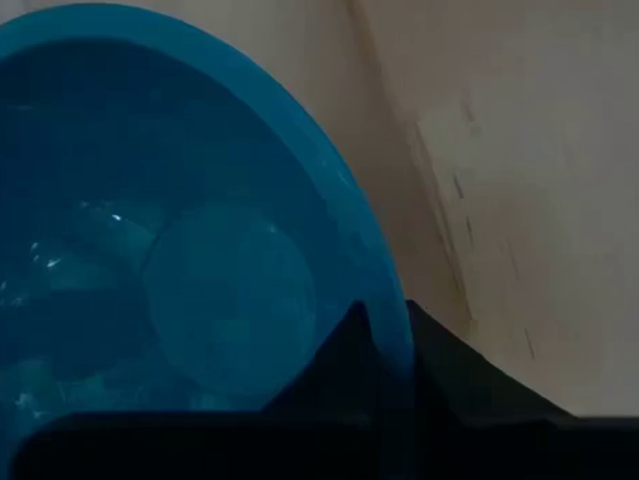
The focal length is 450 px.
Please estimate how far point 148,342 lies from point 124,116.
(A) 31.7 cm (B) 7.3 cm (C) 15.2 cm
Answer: B
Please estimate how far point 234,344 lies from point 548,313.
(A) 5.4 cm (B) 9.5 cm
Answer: B
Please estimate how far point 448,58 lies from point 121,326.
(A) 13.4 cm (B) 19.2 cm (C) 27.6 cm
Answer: A
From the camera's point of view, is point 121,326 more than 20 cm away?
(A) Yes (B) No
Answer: B
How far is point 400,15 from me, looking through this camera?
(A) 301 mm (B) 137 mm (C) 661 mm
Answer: B
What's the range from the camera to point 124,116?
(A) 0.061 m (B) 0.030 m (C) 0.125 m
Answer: C
